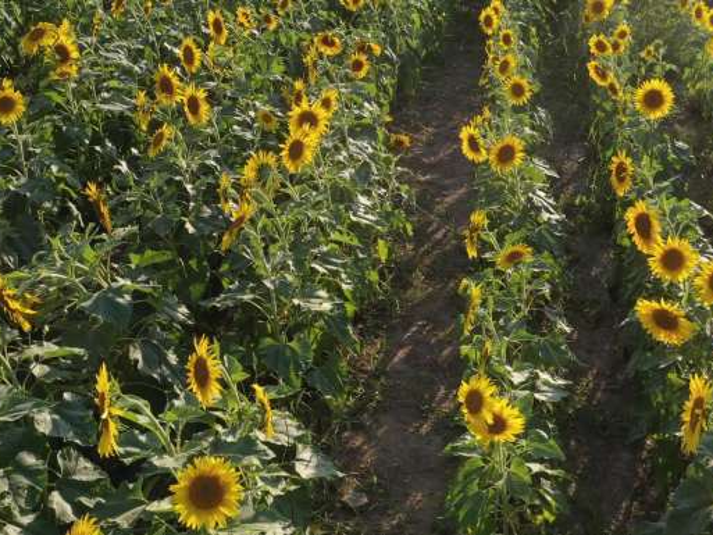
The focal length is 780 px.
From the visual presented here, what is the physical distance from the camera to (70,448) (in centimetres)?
310

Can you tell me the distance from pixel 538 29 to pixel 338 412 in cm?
730

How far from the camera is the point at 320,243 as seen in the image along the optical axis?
4.33 metres

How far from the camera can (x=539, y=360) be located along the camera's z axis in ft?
12.9

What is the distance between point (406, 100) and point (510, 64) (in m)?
2.47

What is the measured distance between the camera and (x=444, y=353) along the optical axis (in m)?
4.87

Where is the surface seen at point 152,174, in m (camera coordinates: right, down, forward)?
(-1.22, -0.55, 4.69)

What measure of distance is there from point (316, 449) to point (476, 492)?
0.76m

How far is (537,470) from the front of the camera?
3276 millimetres

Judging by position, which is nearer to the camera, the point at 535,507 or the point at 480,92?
the point at 535,507

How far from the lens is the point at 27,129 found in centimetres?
481

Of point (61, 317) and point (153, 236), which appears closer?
point (61, 317)

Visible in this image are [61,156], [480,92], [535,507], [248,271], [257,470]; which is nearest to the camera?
[257,470]

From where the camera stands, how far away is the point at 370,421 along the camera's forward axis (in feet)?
14.4

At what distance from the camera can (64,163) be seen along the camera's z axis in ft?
16.8

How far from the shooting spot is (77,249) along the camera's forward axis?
3.53 meters

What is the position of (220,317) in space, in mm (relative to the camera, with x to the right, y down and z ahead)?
(-795, 293, 4593)

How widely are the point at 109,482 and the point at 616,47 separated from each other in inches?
213

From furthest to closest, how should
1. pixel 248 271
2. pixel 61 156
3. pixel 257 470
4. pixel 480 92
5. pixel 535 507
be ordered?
pixel 480 92 → pixel 61 156 → pixel 248 271 → pixel 535 507 → pixel 257 470

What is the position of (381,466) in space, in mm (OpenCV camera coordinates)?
(133, 1052, 4123)

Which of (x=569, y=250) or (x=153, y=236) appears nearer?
(x=153, y=236)

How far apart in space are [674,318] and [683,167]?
375 centimetres

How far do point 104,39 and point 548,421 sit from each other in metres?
4.73
